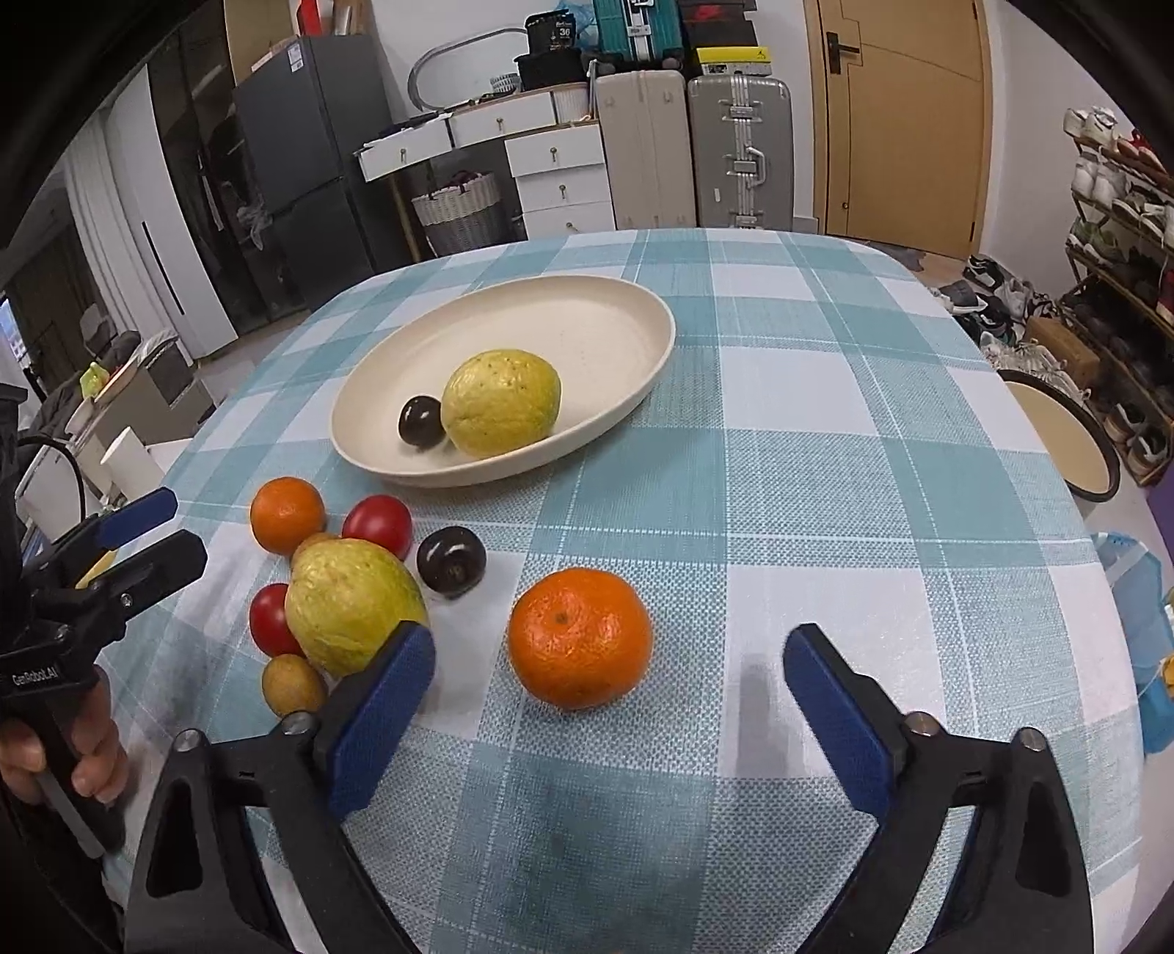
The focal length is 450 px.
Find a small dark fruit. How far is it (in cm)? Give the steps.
Location: (450, 558)
Endpoints: (431, 534), (471, 587)
Size in the image = √((471 - 431)² + (587 - 534)²) = 66 px
True size ≈ 2.4 cm
Distance from the camera = focal length · true size / size in the image = 450 · 2.4 / 66 = 16.4 cm
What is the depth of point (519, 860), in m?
0.098
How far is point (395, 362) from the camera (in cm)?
26.5
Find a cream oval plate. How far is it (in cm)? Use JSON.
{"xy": [605, 332], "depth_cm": 26.0}
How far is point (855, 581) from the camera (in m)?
0.141
